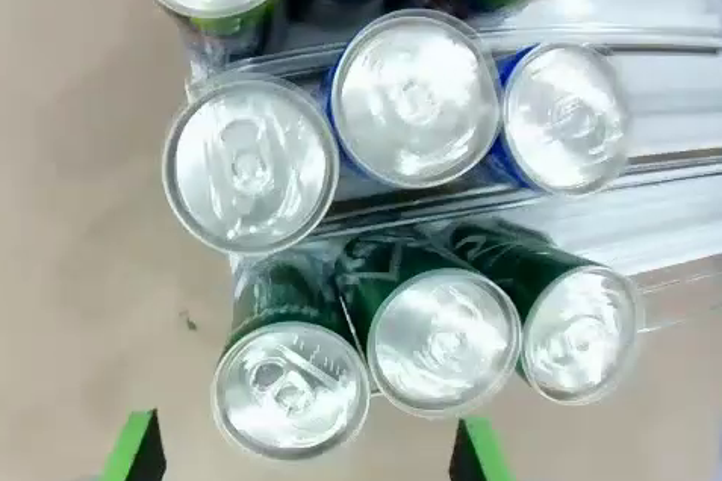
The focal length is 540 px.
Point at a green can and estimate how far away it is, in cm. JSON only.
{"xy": [438, 328], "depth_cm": 16.9}
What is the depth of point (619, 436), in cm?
34.3
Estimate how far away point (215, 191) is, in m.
0.157
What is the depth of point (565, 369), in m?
0.175
